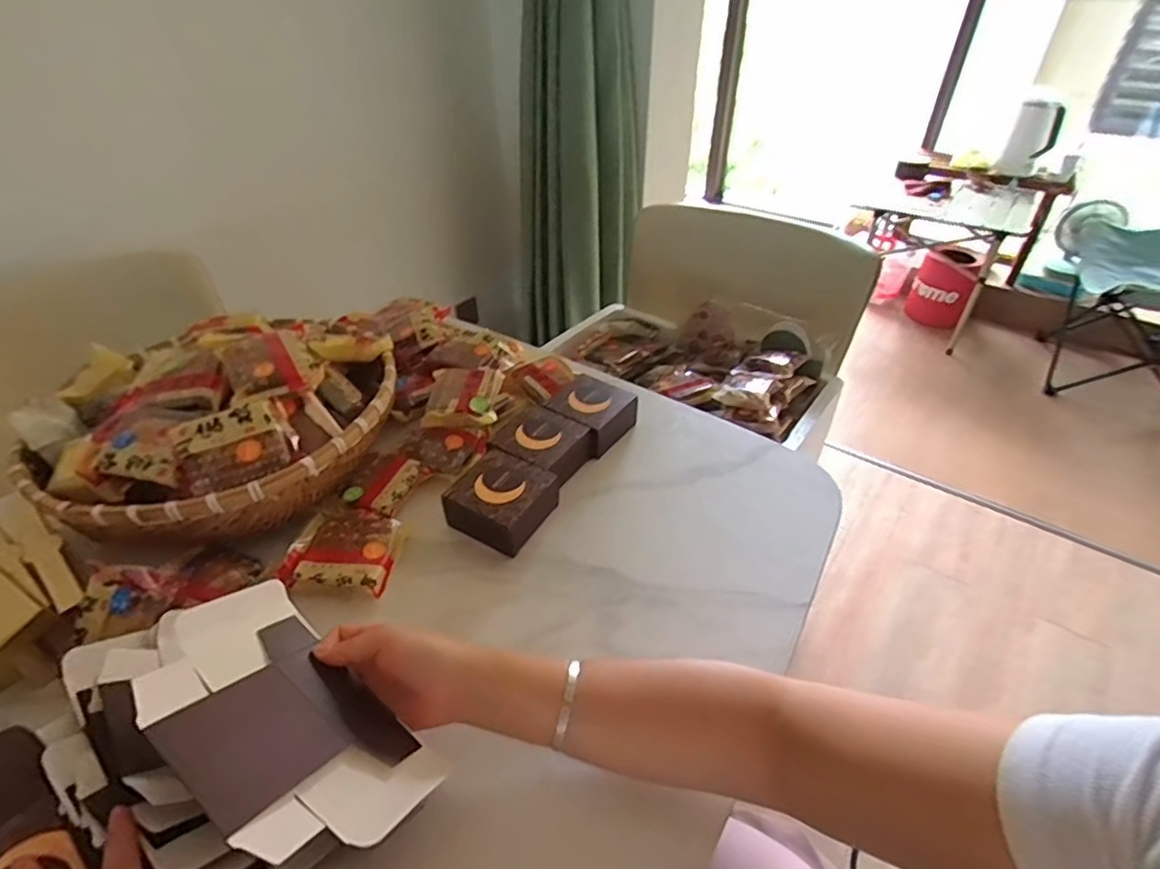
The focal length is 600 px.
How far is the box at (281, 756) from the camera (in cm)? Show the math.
Endpoints: (171, 616), (378, 843)
Actual span ≈ 20.0 cm
Span in pixels = √((378 − 171)² + (843 − 616)²) = 307 px
Distance = focal length × actual span / span in pixels = 600 × 20.0 / 307 = 39.1 cm
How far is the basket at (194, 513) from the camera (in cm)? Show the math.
Endpoints: (14, 487), (395, 391)
Actual span ≈ 41.5 cm
Span in pixels = √((395 − 14)² + (487 − 391)²) = 393 px
Distance = focal length × actual span / span in pixels = 600 × 41.5 / 393 = 63.4 cm
